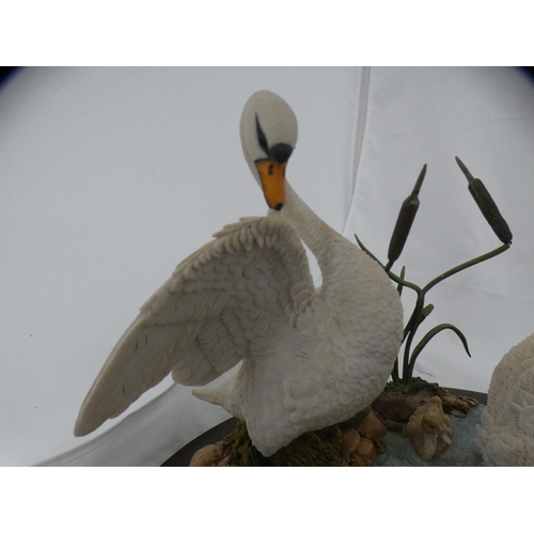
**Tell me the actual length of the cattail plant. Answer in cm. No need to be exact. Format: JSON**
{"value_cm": 14}

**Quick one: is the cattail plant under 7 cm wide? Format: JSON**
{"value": false}

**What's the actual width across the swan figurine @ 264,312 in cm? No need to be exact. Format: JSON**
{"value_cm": 18}

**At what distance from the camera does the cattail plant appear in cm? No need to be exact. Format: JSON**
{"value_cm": 55}

